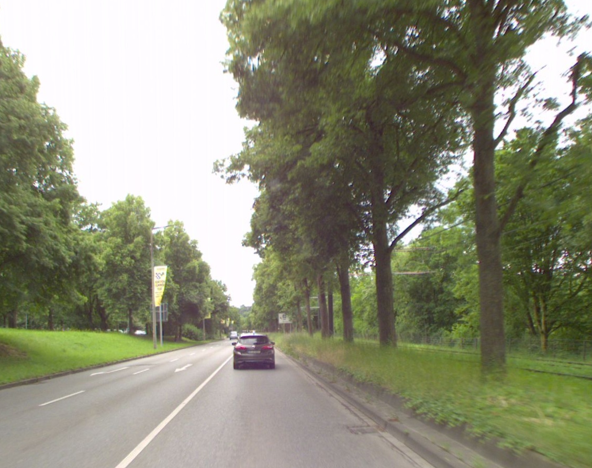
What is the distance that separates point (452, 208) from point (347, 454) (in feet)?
33.6

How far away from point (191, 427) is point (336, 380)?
6616 mm

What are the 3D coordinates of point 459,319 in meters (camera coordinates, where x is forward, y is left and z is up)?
(54.30, -16.80, -9.00)

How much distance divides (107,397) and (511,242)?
92.4ft

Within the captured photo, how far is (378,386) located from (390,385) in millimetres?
488

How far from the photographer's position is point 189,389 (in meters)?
13.3

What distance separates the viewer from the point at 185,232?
71.4 m

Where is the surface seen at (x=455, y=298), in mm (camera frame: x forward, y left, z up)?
(52168, -15601, -6534)

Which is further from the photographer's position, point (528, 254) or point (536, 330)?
point (536, 330)

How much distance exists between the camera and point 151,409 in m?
9.60

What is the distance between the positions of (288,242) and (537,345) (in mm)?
21122

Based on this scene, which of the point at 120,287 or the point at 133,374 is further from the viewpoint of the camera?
the point at 120,287

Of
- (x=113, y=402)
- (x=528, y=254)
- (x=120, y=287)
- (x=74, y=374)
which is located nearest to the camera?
(x=113, y=402)

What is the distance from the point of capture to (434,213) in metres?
16.5

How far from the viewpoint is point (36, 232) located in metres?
21.6

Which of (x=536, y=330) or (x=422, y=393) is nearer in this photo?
(x=422, y=393)

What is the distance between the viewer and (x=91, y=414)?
29.4 feet

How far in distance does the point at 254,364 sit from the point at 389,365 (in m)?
10.4

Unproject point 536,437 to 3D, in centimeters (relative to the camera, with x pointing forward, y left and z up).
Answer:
(470, -222, -187)

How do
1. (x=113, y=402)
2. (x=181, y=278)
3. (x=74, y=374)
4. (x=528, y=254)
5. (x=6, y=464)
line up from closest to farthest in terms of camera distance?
(x=6, y=464) < (x=113, y=402) < (x=74, y=374) < (x=528, y=254) < (x=181, y=278)

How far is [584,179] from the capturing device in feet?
24.4

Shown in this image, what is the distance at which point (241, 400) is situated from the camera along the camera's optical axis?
427 inches

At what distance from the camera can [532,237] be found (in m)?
32.3
